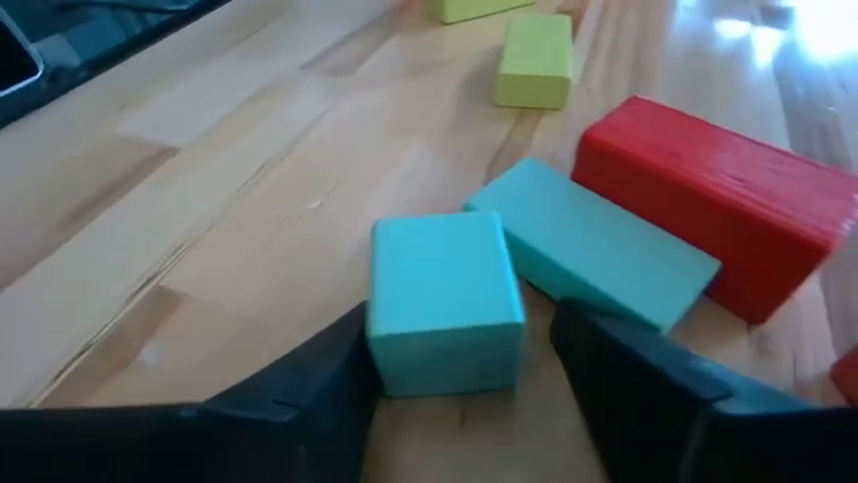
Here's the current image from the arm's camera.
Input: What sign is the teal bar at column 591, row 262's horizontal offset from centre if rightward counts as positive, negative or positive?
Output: positive
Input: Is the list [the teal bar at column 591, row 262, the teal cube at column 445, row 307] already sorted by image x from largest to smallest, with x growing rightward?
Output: yes
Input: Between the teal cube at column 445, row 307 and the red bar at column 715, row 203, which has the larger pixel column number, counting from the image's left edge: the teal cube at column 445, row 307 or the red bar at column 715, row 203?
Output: the red bar
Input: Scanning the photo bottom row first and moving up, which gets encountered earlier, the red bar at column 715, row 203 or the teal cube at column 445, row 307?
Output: the teal cube
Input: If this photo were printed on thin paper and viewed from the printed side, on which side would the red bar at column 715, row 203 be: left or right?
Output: right
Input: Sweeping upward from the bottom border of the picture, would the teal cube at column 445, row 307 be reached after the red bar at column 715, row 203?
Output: no
